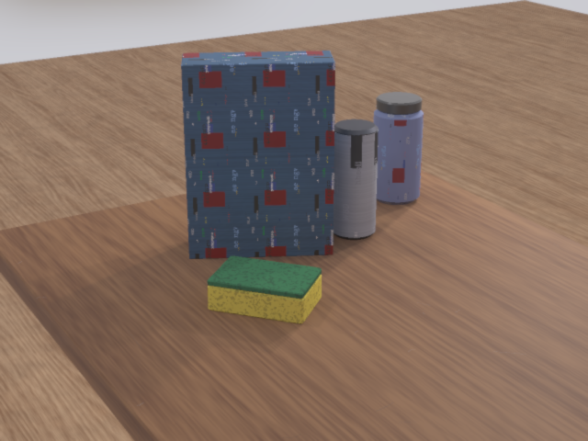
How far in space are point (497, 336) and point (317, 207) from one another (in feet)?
0.866

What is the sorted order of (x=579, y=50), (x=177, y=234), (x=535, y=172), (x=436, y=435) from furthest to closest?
(x=579, y=50)
(x=535, y=172)
(x=177, y=234)
(x=436, y=435)

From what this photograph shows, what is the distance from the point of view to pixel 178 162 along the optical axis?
4048 mm

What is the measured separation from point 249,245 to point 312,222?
0.076 meters

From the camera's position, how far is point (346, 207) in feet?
3.992

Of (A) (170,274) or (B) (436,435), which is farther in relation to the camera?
(A) (170,274)

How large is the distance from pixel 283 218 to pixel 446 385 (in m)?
0.321

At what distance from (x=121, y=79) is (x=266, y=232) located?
165.54 inches

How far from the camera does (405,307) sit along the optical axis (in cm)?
107.2

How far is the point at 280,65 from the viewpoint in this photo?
3.637 ft

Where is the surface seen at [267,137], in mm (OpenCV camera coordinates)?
(-28, -90, 1137)

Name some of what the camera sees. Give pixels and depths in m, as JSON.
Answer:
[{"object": "jar", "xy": [399, 147], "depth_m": 1.306}, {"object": "box", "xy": [259, 152], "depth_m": 1.143}]

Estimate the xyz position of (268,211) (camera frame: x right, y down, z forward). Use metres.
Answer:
(-0.028, -0.010, 1.169)

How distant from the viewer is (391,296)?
1.096 metres

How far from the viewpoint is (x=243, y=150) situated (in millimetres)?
1140

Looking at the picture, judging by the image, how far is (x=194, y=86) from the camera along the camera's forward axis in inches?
43.73

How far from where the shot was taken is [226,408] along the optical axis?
0.895 metres

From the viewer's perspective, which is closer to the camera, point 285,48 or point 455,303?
point 455,303
